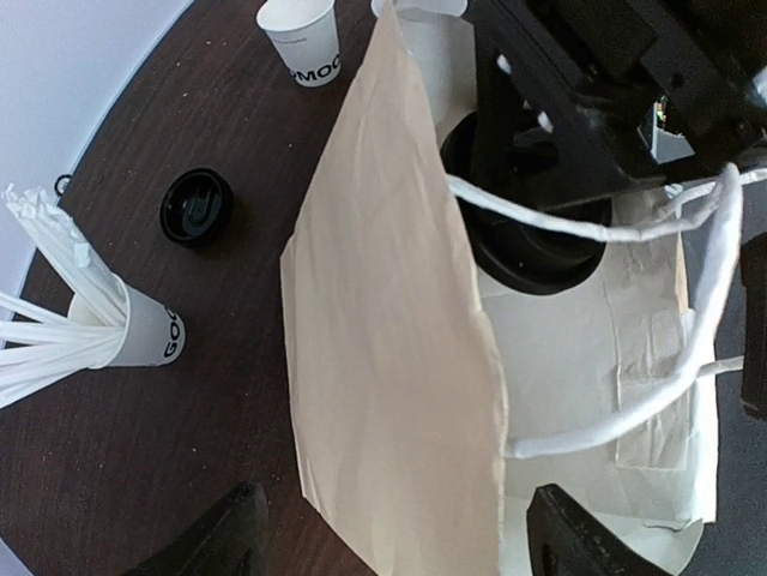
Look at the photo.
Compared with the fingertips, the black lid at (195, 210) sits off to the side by 0.229 m to the left.
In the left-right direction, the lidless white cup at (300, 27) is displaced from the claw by 0.102 m to the left.
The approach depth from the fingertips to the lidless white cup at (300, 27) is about 0.367 m.
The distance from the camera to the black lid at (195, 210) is 0.412 m.
